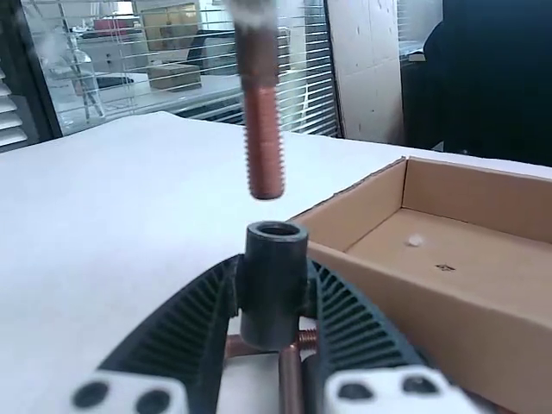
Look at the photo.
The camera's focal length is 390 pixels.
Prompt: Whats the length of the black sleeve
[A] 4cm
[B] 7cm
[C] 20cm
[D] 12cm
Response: [A]

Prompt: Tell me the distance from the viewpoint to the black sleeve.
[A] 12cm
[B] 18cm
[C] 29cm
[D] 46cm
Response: [A]

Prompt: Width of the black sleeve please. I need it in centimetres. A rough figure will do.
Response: 2cm

